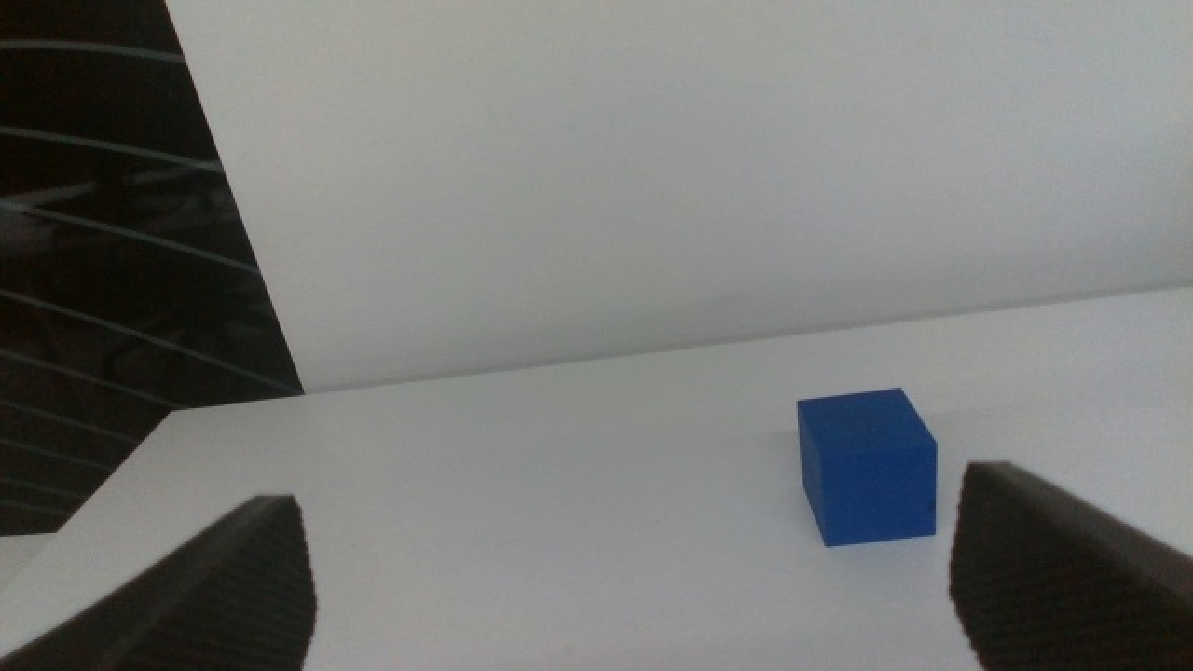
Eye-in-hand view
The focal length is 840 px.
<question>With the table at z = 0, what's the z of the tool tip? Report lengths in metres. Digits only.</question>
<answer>0.189</answer>
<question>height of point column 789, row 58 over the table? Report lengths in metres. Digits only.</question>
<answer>0.178</answer>
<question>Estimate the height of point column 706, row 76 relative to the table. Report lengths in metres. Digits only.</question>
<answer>0.175</answer>
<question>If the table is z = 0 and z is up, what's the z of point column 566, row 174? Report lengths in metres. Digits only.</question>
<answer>0.123</answer>
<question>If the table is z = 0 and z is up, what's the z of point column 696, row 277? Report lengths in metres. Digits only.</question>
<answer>0.033</answer>
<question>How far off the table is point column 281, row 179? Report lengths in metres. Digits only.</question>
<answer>0.149</answer>
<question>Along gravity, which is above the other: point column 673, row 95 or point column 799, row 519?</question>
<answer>point column 673, row 95</answer>
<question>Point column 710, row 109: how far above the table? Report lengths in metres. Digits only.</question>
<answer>0.153</answer>
